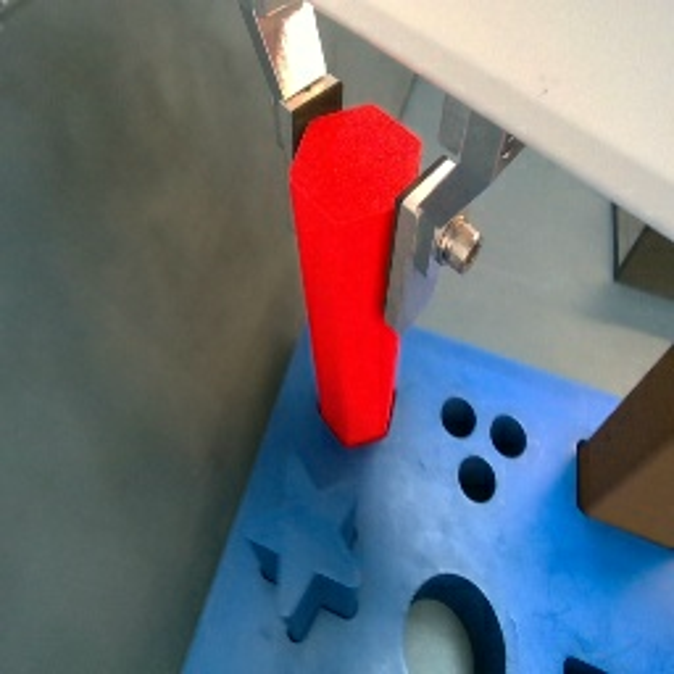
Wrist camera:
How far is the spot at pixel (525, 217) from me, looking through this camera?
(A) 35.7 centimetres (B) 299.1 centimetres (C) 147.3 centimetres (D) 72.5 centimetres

A

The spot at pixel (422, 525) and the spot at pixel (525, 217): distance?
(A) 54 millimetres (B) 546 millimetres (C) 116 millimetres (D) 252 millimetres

D

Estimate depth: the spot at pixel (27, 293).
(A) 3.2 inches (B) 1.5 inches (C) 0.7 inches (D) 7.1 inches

D

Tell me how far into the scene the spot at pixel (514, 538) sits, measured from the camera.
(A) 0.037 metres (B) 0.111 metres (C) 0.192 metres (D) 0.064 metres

C

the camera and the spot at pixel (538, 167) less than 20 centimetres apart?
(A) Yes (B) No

B

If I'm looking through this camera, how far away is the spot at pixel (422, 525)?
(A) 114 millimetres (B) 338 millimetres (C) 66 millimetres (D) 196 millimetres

D

